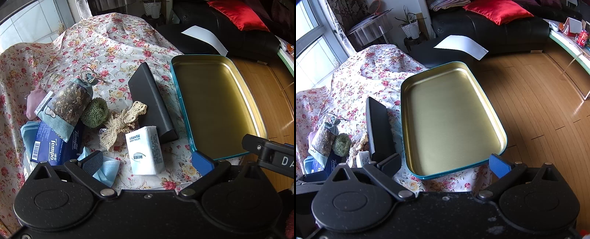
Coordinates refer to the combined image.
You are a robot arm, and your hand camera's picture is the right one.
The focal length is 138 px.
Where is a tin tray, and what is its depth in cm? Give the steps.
Position in the image: (452, 118)
Edges: (402, 133), (491, 105)
Size in pixels = √((491 − 402)² + (133 − 105)²) = 93 px
True size ≈ 20.3 cm
Depth = focal length × true size ÷ size in pixels = 138 × 20.3 ÷ 93 = 30.1 cm
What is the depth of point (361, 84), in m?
0.44
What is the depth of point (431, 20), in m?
0.91
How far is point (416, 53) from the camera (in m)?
0.65
